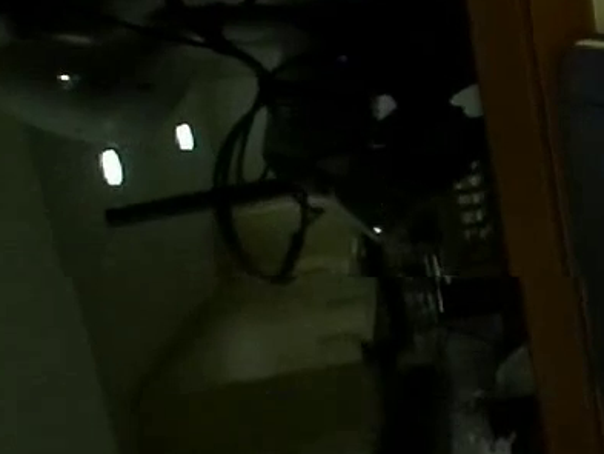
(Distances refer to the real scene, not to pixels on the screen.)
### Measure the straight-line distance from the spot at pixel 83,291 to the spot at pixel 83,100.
2.25 meters.

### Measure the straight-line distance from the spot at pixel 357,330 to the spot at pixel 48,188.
1.32 meters.

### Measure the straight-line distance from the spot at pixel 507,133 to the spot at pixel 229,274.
4.42 meters.

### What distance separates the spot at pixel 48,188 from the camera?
4.28 meters.

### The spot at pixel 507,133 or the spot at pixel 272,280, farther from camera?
The spot at pixel 272,280.

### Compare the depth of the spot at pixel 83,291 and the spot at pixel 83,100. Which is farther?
The spot at pixel 83,291.

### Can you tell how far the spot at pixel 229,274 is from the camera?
4.87 meters.

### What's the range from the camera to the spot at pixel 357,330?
4.74 meters.

